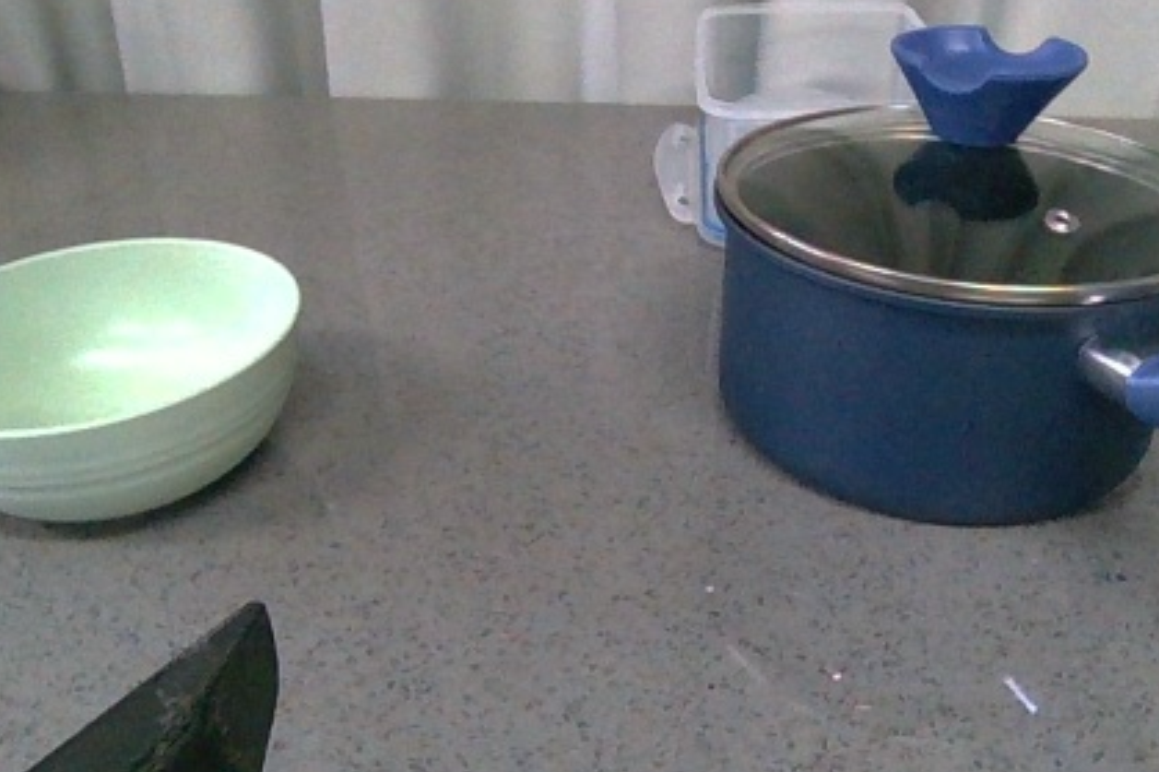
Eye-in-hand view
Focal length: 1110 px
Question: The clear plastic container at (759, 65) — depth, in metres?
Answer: 0.735 m.

